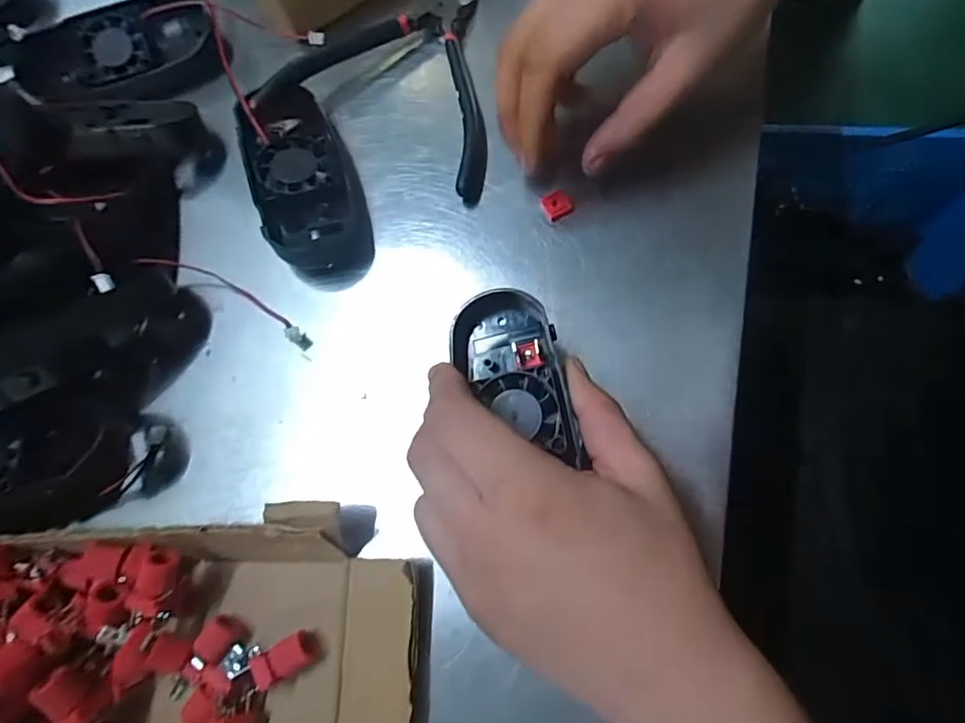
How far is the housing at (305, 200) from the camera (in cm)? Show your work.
Opposite edges: (283, 91), (337, 288)
Physical size ~ 11.2 cm
Size in the image = sqrt((337 - 283)**2 + (288 - 91)**2) = 204 px
Focal length ~ 510 px
Depth = focal length * physical size / size in the image = 510 * 11.2 / 204 = 28.0 cm
